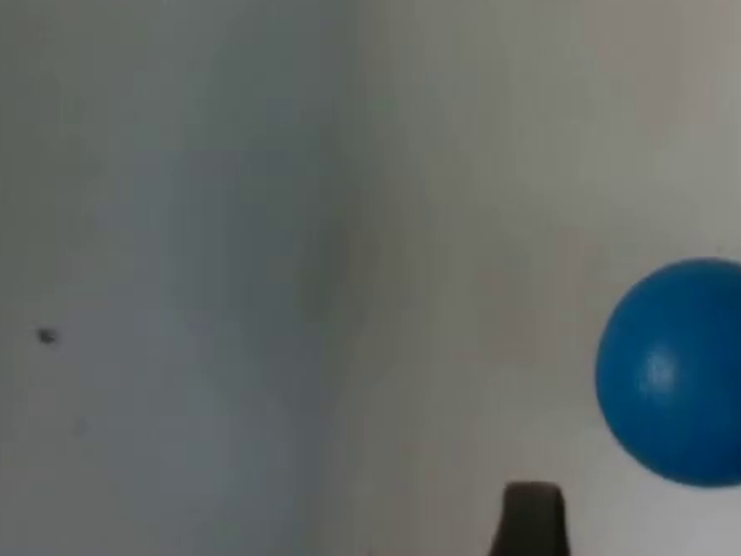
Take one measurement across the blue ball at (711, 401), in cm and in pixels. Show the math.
Real size ~ 4.3 cm
Edge pixels: (711, 260), (711, 485)
Size in pixels = 485 - 260 = 225 px
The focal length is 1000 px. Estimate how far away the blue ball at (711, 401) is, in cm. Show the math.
Depth = focal length * real size / size in pixels = 1000 * 4.3 / 225 = 19.1 cm
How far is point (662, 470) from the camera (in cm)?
19.1
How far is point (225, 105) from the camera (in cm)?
22.7
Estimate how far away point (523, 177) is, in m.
0.22
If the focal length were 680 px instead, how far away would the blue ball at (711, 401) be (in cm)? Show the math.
Depth = focal length * real size / size in pixels = 680 * 4.3 / 225 = 13.0 cm
